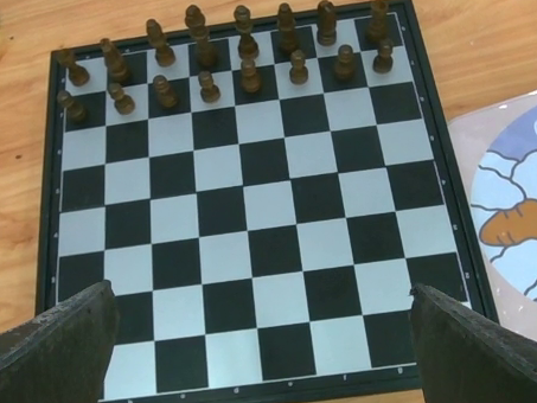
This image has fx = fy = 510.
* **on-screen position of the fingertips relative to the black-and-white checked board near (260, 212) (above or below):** below
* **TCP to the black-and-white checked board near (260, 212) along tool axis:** 168 millimetres
